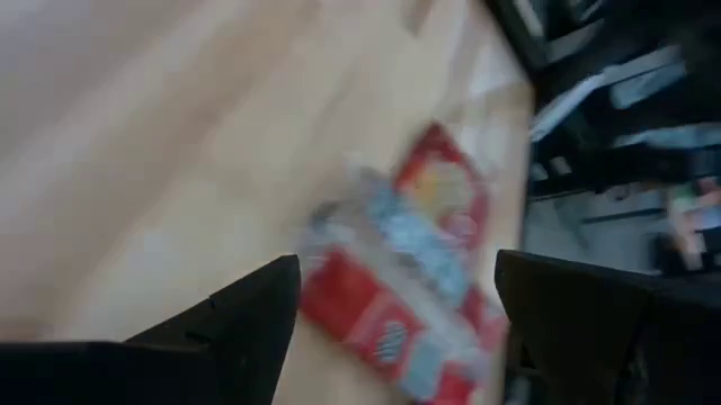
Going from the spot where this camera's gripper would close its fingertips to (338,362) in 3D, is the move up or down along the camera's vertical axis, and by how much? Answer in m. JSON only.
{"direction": "down", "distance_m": 0.073}

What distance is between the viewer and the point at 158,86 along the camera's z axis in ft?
0.577

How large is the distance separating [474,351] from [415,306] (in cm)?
7.8

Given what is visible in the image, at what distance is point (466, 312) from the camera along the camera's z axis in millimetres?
282

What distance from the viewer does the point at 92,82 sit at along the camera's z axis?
156 mm

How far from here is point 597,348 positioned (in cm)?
6.6

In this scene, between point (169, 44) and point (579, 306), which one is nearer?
point (579, 306)

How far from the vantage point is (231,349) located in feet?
0.207

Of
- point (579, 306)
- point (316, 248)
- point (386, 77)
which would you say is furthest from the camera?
point (386, 77)

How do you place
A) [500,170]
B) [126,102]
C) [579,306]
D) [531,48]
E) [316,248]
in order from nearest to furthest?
1. [579,306]
2. [126,102]
3. [316,248]
4. [500,170]
5. [531,48]

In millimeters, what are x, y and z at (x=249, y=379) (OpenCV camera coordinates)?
(-22, 34, 71)

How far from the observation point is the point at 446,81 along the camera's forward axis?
1.290 feet

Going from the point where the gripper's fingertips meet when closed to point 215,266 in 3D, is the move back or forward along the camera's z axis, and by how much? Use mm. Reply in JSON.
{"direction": "forward", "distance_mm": 68}

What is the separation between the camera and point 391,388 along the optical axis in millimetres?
239

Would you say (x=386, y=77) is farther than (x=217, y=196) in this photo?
Yes

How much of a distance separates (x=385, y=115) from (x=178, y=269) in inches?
7.90

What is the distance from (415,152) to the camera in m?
0.321

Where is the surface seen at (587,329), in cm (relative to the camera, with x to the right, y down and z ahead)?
(4.2, 2.3, 6.8)

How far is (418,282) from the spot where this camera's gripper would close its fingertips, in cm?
14.9

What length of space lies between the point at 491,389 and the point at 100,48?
368mm

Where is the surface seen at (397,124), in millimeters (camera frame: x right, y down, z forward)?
(28, -71, 311)

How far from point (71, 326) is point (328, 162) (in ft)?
0.521

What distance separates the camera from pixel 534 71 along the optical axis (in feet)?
1.968

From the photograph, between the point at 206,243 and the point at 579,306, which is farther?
the point at 206,243

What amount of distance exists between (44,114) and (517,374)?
393 millimetres

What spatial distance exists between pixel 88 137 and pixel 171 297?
0.076 m

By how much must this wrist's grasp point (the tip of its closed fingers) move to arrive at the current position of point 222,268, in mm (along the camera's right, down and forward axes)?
(-80, 11, 70)
